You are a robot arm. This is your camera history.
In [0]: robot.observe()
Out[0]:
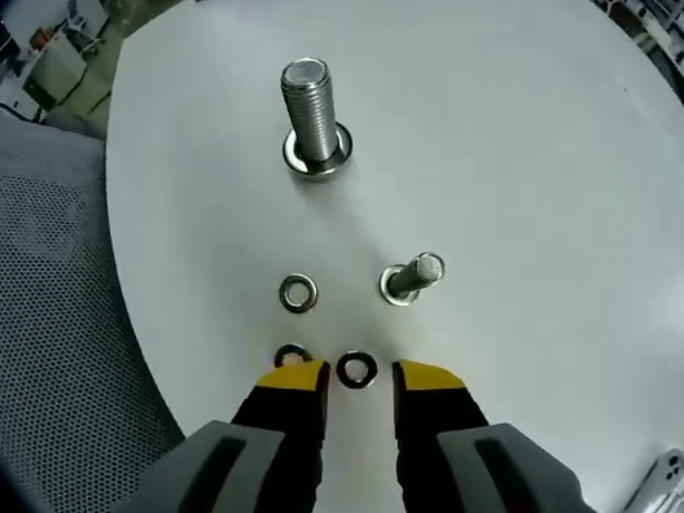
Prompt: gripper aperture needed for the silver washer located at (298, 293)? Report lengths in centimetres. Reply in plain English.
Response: I'd estimate 2.0 centimeters.

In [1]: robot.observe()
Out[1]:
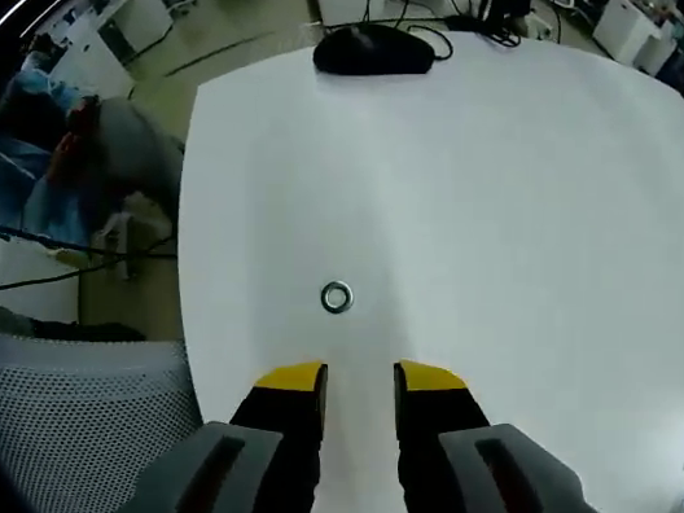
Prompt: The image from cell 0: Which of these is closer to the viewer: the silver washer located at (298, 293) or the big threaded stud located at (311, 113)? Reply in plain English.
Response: The big threaded stud.

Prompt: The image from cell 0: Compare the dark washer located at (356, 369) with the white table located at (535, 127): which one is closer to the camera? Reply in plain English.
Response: The nearer one is the dark washer.

